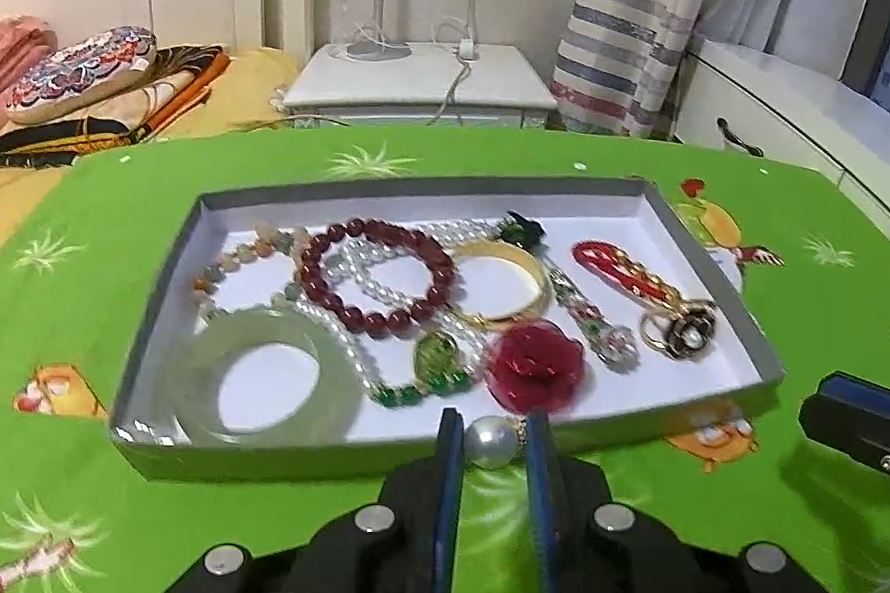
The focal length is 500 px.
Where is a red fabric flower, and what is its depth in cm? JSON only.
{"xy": [533, 366], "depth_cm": 20.8}
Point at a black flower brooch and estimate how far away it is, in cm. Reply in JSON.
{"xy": [690, 330], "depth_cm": 23.3}
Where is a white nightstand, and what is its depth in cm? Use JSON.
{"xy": [417, 83], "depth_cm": 89.6}
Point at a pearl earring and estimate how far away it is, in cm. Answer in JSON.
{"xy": [489, 443], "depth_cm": 12.2}
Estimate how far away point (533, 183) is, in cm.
29.9
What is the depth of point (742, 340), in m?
0.234
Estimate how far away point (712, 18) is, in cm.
69.2
